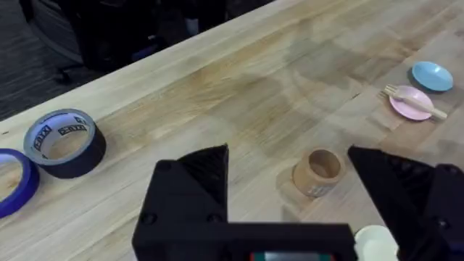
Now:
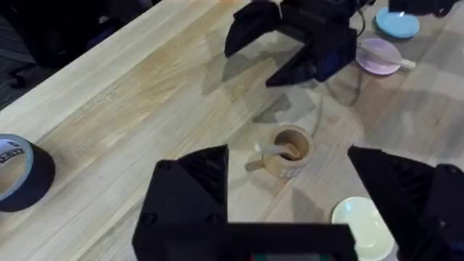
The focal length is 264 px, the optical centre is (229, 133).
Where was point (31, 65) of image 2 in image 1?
[78, 65]
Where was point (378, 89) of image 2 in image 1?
[408, 132]
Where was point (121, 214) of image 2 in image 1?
hidden
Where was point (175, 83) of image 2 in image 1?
[221, 94]
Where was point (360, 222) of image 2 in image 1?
[381, 250]
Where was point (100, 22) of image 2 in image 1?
[149, 39]
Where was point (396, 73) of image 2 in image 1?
[428, 121]
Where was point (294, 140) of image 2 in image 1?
[327, 160]
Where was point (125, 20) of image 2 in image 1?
[169, 41]
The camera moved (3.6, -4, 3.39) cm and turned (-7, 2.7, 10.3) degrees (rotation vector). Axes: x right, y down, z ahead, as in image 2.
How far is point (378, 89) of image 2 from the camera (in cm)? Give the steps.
In image 1: (408, 132)
Lens distortion: small
With the camera's turn undone = (408, 132) rotated by (7, -2.7, -10.3) degrees = (387, 70)
Shift in y = 70 - 89 = -19 px
Pixels from centre = 70 - 133 = -63 px
Depth = (focal length · move down - pixels from centre · move ahead) / shift = (264 · (-4) - (-63) · 3.39) / (-19) = (-1056 - (-213.57)) / (-19) = -842.43 / (-19) = 44.3 cm
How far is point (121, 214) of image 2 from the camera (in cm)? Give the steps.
In image 1: hidden, so can't triangulate
Depth ≈ 35.1 cm
